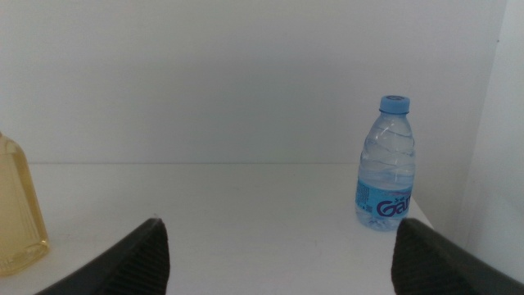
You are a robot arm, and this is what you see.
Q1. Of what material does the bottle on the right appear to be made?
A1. Transparent plastic

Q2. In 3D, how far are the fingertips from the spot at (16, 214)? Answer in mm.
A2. 380

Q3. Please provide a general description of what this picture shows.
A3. A bottle with a blue cap stands on a pale surface against a plain light wall, with a tan object partly visible at the left edge and dark, blurred gripper fingers at the bottom.

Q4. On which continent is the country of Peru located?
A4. Peru is located in South America.

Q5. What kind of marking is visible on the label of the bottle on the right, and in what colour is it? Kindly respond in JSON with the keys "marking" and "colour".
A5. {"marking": "lettering", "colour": "white"}

